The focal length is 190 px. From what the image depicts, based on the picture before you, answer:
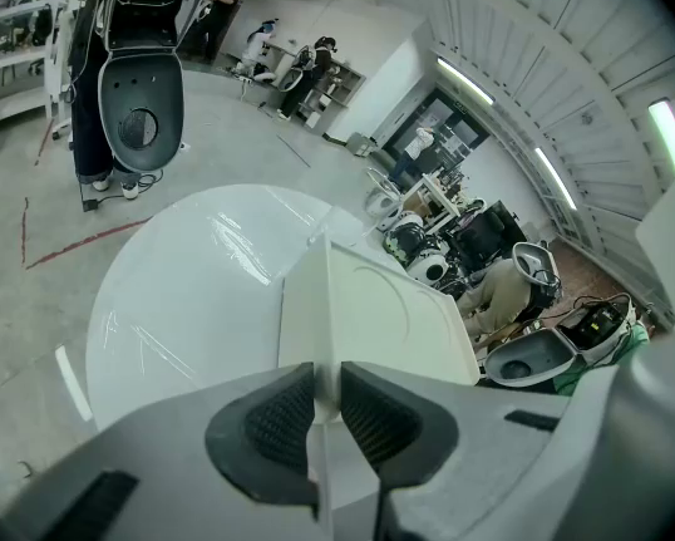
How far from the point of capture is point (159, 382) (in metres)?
0.100

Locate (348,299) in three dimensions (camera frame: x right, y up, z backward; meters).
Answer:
(0.009, -0.024, -0.153)

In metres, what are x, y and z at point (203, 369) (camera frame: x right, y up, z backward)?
(-0.111, -0.084, -0.127)

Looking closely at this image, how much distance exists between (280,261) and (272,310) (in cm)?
6.7

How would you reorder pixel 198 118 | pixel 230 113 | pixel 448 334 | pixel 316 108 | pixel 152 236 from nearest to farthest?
pixel 152 236 → pixel 448 334 → pixel 198 118 → pixel 230 113 → pixel 316 108

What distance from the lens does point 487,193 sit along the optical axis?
13.838ft

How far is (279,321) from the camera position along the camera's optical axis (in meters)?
0.192

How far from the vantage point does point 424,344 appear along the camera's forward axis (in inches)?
6.65

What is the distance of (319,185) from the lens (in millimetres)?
2016

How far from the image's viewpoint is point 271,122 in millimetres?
2319

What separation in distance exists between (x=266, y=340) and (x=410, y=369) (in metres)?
0.137

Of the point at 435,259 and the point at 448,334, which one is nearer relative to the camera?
the point at 448,334

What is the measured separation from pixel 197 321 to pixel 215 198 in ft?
0.541

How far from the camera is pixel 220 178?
1.164 meters

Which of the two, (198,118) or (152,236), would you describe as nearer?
(152,236)

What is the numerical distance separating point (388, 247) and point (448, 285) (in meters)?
0.788

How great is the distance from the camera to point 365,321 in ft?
0.485
